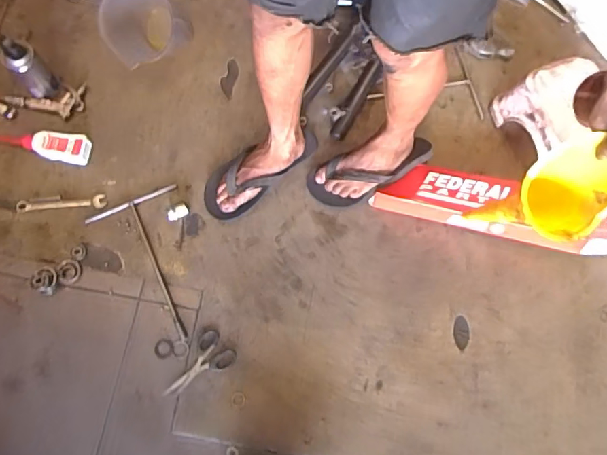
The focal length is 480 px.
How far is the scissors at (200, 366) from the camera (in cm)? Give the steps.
Edges: (214, 329), (172, 395)
Physical size across the line of sight ≈ 15.6 cm
Size in pixels = √((214 - 172)² + (395 - 329)²) = 78 px
Distance = focal length × physical size / size in pixels = 480 × 15.6 / 78 = 96.0 cm
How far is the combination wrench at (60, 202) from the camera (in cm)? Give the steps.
Edges: (14, 205), (106, 200)
Physical size across the line of sight ≈ 20.2 cm
Size in pixels = √((106 - 14)² + (205 - 200)²) = 92 px
Distance = focal length × physical size / size in pixels = 480 × 20.2 / 92 = 105.4 cm
